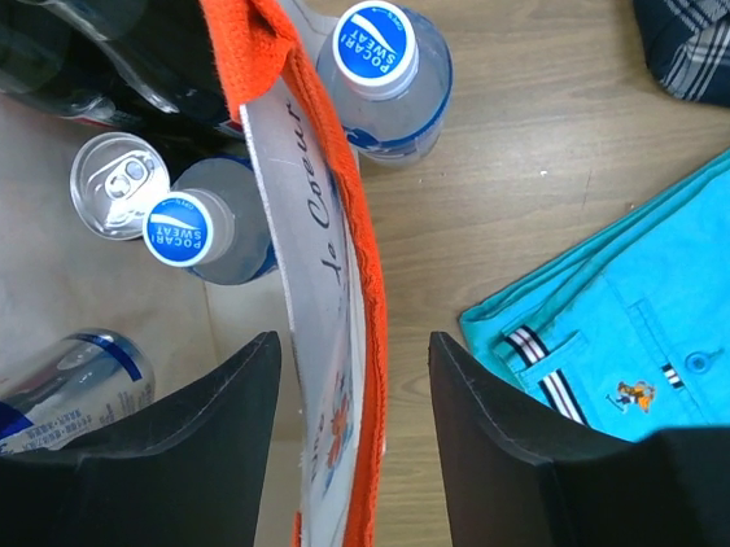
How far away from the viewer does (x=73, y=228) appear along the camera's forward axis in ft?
0.979

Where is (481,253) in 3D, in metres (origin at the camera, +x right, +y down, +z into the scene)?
(0.090, -0.015, 0.390)

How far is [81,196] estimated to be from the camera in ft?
0.860

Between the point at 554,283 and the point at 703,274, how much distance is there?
99mm

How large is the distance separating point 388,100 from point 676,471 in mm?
185

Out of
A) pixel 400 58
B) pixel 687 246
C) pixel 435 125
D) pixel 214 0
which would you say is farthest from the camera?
pixel 687 246

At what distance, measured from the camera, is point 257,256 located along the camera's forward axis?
0.237m

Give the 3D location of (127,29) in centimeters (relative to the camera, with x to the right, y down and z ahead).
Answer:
(-7.3, -7.5, 15.7)

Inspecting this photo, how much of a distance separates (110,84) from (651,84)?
348mm

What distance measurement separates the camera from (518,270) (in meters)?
0.388

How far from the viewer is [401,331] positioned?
0.406 m

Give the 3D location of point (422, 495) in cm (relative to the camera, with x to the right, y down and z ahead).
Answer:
(4.8, 18.7, 42.4)

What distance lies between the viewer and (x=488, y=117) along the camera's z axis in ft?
1.229

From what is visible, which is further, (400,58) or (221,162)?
(221,162)

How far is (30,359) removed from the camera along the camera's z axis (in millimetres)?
246

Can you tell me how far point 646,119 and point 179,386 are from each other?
1.288 ft

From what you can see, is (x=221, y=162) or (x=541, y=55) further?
(x=541, y=55)

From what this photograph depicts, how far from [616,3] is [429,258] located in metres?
0.223

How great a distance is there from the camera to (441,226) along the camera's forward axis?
0.390 m

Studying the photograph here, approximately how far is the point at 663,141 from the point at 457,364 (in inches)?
13.30

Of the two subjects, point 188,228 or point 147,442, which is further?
point 188,228

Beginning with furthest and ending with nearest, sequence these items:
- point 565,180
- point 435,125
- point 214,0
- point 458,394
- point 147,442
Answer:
point 565,180, point 435,125, point 214,0, point 458,394, point 147,442

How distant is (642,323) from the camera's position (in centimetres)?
35.6
